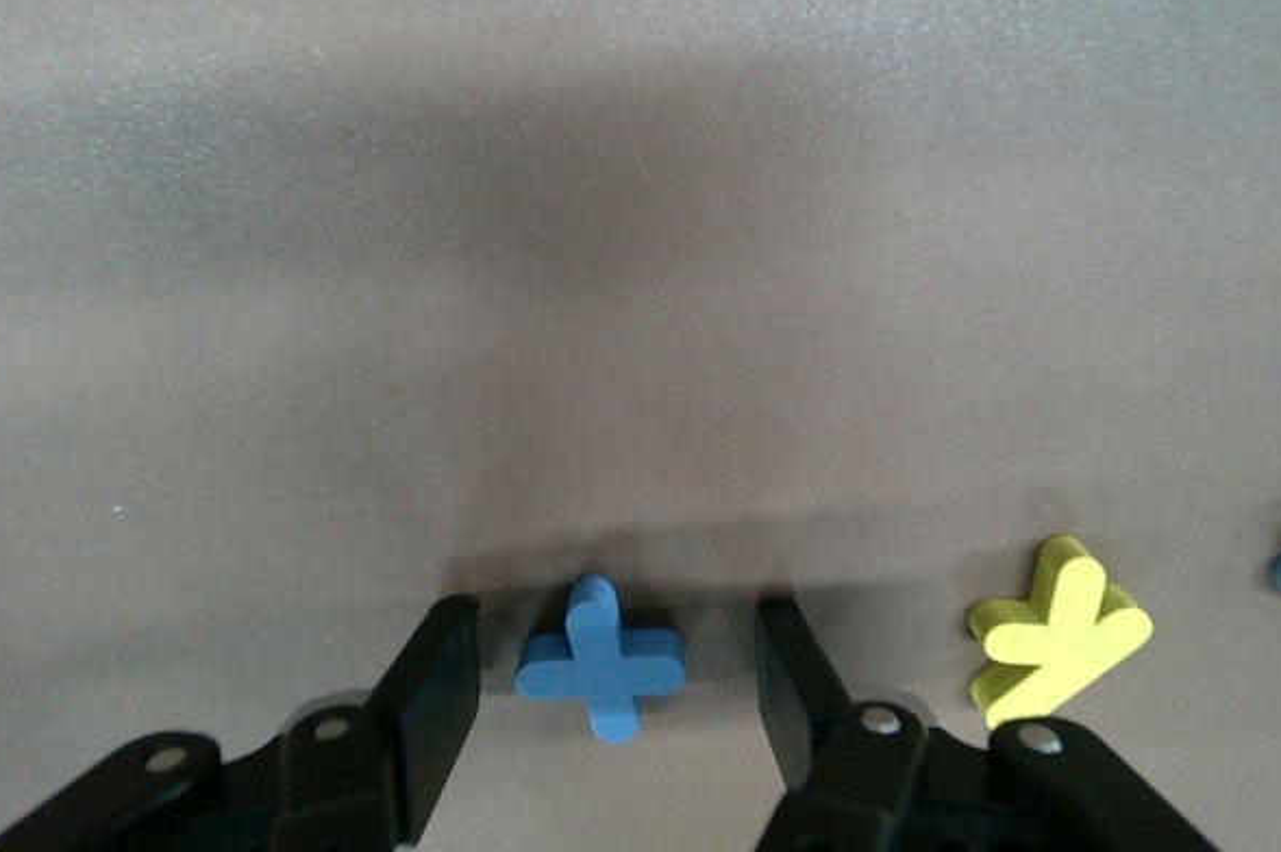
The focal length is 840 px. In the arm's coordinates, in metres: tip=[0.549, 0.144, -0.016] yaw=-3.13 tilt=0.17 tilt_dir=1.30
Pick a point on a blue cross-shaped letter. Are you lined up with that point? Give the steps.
Blue cross-shaped letter: pixel (601, 659)
Spot straight below the gripper: (616, 639)
Error right in the picture ≈ -0.001 m
Error up in the picture ≈ 0.009 m (as if seen from straight overhead; perspective puts the point's pixel below the landing spot)
Picture right, in the arm's axes = (cos(yaw), sin(yaw)) = (cos(-3.13), sin(-3.13)) = (-1.000, -0.012)
Picture up, in the arm's axes = (-sin(yaw), cos(yaw)) = (0.012, -1.000)
Move = error right * picture right + error up * picture up = -0.001 * (-1.000, -0.012) + 0.009 * (0.012, -1.000) = (0.001, -0.009) m
New position = tip + move = (0.549, 0.144) + (0.001, -0.009) = (0.550, 0.135) m
Length of the move = sqrt(0.001^2 + (-0.009)^2) = 0.009 m
Lined up (within 0.02 m)? 0.009 < 0.02, so yes
